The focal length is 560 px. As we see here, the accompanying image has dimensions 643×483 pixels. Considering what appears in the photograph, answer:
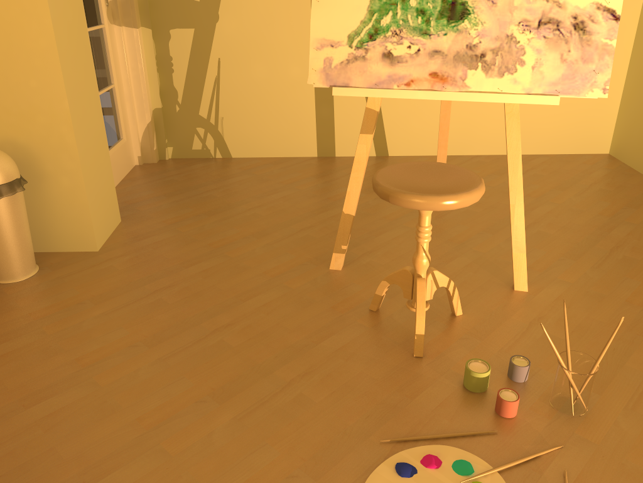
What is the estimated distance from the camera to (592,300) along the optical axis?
212cm

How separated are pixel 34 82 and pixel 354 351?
1.62 m

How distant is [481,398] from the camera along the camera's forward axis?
5.36ft

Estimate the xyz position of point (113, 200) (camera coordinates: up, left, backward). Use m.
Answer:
(0.20, 1.01, -2.71)

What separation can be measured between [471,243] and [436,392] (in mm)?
1073

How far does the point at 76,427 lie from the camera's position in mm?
1536

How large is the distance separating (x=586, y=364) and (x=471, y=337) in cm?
41

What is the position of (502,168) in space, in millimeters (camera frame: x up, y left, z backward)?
(466, -1149, -3543)

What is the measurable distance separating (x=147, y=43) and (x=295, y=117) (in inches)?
39.9

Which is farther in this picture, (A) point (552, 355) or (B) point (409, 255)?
(B) point (409, 255)

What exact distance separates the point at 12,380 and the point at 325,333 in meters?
1.00

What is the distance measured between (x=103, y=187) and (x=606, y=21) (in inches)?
84.5

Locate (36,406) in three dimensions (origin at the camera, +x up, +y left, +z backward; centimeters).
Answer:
(-48, 82, -161)

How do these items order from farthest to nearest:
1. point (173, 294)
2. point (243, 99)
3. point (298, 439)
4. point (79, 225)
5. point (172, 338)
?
1. point (243, 99)
2. point (79, 225)
3. point (173, 294)
4. point (172, 338)
5. point (298, 439)

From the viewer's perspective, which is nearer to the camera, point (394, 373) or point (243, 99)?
point (394, 373)

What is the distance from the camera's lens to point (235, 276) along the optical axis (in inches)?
90.5

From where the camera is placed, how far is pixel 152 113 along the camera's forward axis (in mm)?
3607

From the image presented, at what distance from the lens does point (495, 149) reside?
3.79 m

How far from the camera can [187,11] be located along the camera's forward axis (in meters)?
3.38

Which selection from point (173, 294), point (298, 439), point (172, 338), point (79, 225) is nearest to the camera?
point (298, 439)

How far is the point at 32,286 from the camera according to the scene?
7.33ft

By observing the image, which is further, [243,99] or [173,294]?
[243,99]

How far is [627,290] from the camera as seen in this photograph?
218 cm
